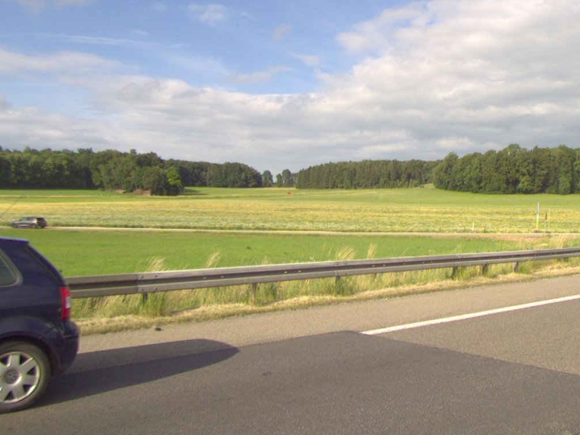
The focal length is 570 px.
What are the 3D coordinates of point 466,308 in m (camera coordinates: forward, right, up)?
(9.95, 3.17, -1.57)

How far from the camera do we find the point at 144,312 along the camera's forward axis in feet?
30.0

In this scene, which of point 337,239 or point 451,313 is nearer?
point 451,313

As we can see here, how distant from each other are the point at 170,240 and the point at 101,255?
16.9m

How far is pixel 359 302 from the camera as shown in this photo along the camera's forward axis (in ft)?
35.6

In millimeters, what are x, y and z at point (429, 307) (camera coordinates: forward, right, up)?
(10007, 2503, -1550)

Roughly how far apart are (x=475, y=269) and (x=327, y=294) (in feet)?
17.7

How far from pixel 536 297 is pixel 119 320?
7.83 metres

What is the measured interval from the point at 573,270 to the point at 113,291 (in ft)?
44.1

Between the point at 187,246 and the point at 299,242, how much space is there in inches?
405

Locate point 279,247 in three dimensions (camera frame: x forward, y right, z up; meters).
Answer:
(48.21, -0.80, -2.44)

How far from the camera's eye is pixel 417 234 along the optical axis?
61634 mm

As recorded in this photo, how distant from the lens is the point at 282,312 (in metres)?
9.68

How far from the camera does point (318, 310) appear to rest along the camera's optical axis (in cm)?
1000

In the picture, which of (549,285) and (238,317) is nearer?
(238,317)

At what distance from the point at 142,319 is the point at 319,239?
50.1 m

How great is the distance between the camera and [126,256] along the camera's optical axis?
132 feet

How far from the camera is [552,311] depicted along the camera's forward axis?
935 cm

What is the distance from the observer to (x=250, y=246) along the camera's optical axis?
159ft

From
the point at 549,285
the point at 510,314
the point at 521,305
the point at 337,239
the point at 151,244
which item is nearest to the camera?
the point at 510,314

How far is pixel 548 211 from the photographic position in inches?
2247

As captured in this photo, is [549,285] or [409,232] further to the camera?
[409,232]

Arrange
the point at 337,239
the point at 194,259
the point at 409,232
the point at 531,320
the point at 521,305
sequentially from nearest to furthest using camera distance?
the point at 531,320
the point at 521,305
the point at 194,259
the point at 337,239
the point at 409,232
